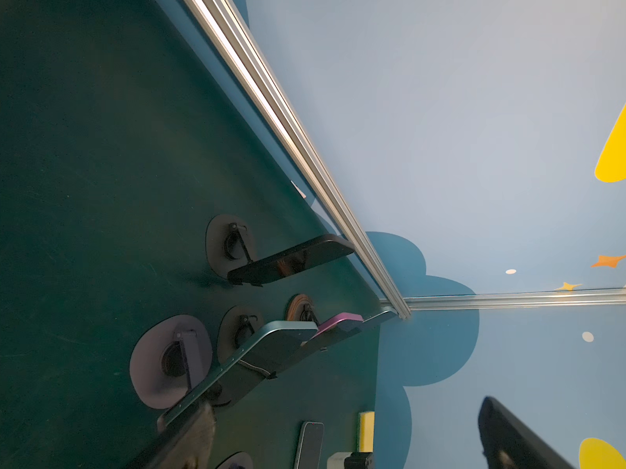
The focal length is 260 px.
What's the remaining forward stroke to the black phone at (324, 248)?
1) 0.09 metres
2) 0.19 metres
2) 0.19 metres
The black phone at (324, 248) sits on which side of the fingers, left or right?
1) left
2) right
1) left
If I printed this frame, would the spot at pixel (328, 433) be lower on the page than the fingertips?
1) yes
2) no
1) yes
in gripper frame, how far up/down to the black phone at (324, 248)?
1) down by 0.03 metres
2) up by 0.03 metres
1) down by 0.03 metres
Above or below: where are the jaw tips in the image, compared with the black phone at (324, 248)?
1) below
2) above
1) below
